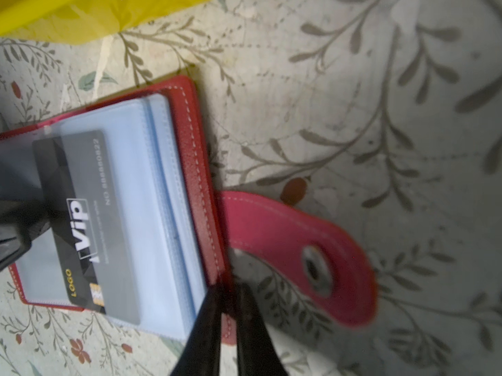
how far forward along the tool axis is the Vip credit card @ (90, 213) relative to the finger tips ~0.7 in
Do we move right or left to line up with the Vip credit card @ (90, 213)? left
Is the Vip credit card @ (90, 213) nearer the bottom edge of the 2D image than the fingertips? no
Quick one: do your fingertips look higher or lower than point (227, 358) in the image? higher
